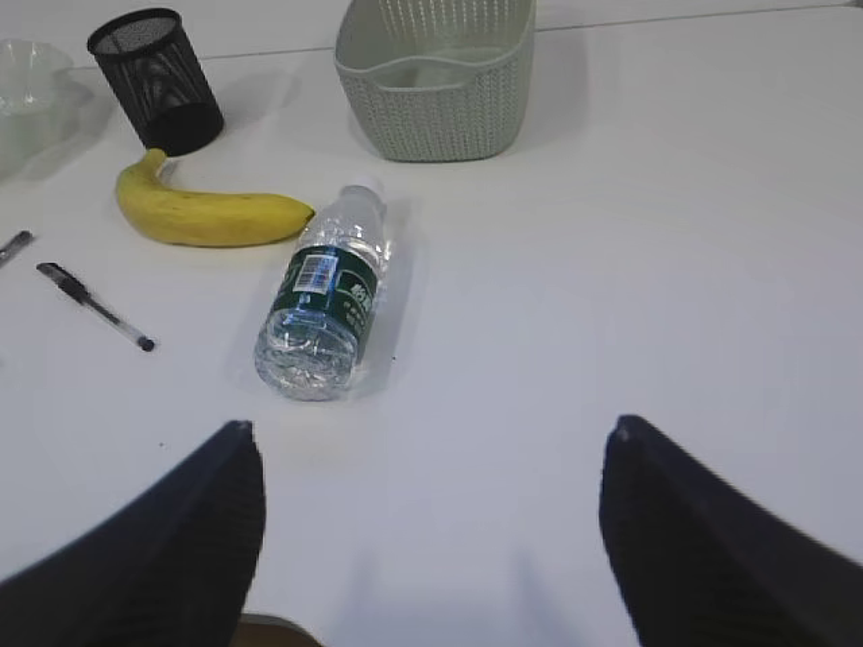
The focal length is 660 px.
Question: If the gripper moves 56 centimeters in the direction it points, is it still short of the banana, or not?
Answer: Nope

Question: Operator check: the banana left or right of TCP?
Answer: My answer: left.

Question: my fingertips and the bottle: how far apart? Report lengths in centimetres.
Answer: My estimate: 27.5 centimeters.

